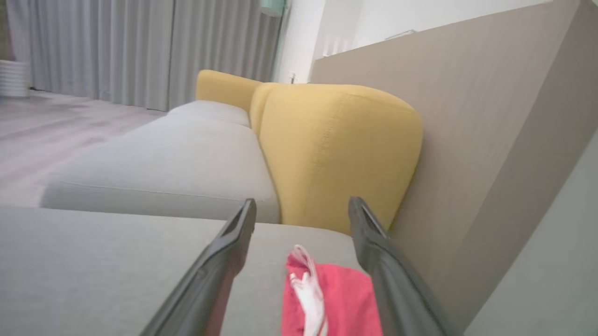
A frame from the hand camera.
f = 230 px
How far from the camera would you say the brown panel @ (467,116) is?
535 millimetres

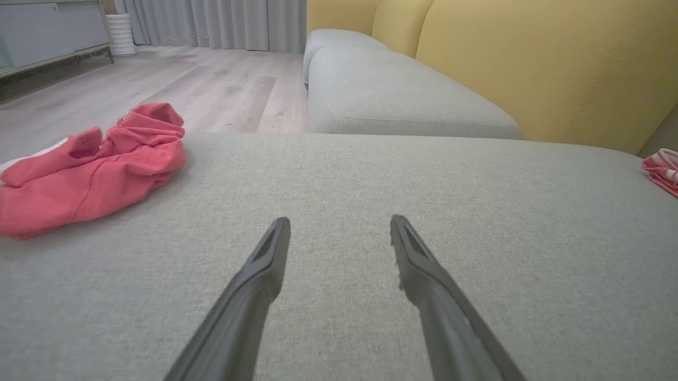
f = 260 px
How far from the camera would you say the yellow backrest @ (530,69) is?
723 millimetres

